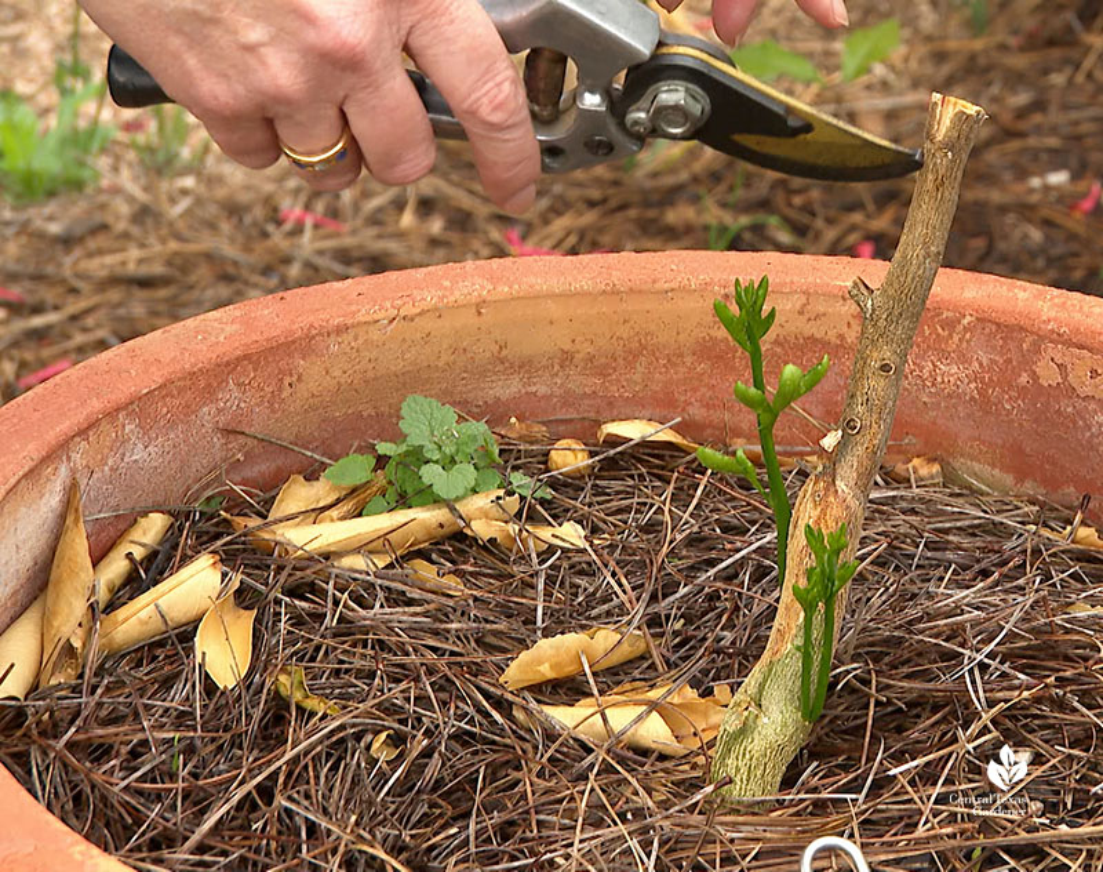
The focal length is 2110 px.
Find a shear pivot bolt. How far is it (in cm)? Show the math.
Pixel: (669, 111)
Edge pixels: (625, 122), (707, 101)
Apparent size = √((707 − 625)² + (122 − 101)²) = 85 px
True size ≈ 2.4 cm
Depth = focal length × true size ÷ apparent size = 2110 × 2.4 ÷ 85 = 59.6 cm
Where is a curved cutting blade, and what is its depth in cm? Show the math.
Pixel: (767, 120)
Edge pixels: (640, 65), (907, 173)
Apparent size = √((907 − 640)² + (173 − 65)²) = 288 px
True size ≈ 8.3 cm
Depth = focal length × true size ÷ apparent size = 2110 × 8.3 ÷ 288 = 60.8 cm
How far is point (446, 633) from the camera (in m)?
0.535
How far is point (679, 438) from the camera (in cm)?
59.2
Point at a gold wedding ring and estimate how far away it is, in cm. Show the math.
Pixel: (320, 156)
Edge pixels: (291, 162), (348, 148)
Apparent size = √((348 − 291)² + (162 − 148)²) = 59 px
True size ≈ 1.7 cm
Depth = focal length × true size ÷ apparent size = 2110 × 1.7 ÷ 59 = 60.8 cm
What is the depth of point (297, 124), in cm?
58.7
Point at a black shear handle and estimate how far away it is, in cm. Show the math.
Pixel: (149, 93)
Edge pixels: (108, 79), (450, 109)
Apparent size = √((450 − 108)² + (109 − 79)²) = 343 px
True size ≈ 9.9 cm
Depth = focal length × true size ÷ apparent size = 2110 × 9.9 ÷ 343 = 60.9 cm
